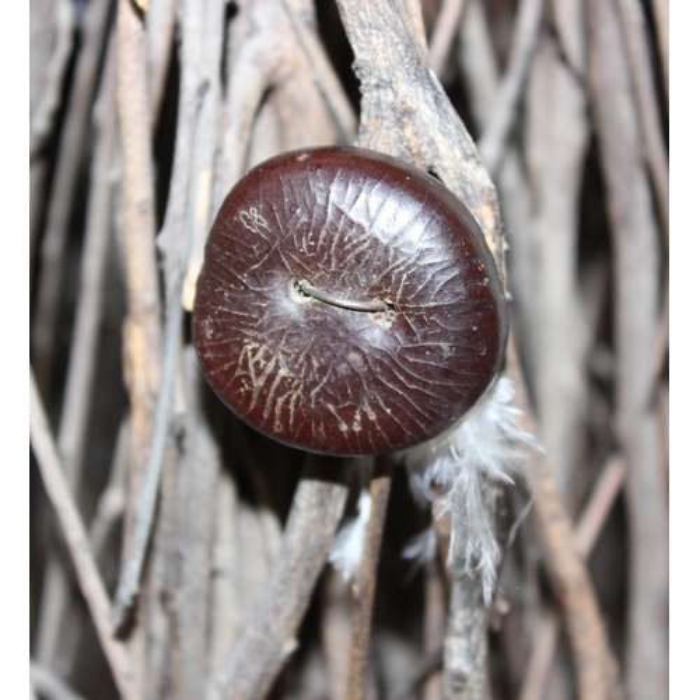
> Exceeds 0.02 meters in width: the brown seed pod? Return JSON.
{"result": true}
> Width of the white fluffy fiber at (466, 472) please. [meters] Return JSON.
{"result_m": 0.015}
